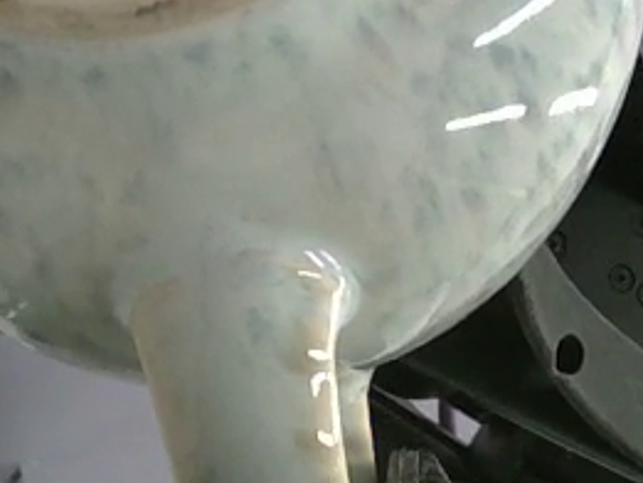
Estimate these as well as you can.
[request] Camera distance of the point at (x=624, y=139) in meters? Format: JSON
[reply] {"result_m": 0.215}
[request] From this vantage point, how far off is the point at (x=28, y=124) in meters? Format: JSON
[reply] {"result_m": 0.091}
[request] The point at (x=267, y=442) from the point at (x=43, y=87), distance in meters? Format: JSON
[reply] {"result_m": 0.038}
